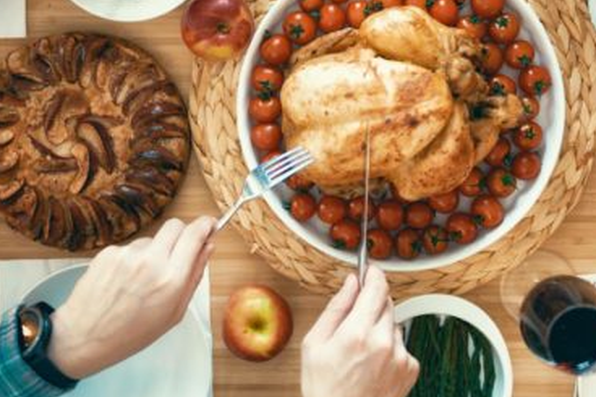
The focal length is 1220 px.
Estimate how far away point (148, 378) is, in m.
1.32
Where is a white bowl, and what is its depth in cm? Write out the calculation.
Pixel: (543, 115)
Endpoints: (245, 60), (559, 145)
Size in pixels = sqrt((559 - 245)**2 + (145 - 60)**2) = 325 px
Actual size ~ 33.5 cm
Depth = focal length * actual size / size in pixels = 1220 * 33.5 / 325 = 125.8 cm
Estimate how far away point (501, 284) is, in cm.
133.4
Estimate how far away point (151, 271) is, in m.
1.20
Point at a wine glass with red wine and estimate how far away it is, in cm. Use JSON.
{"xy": [559, 315], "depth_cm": 119.6}
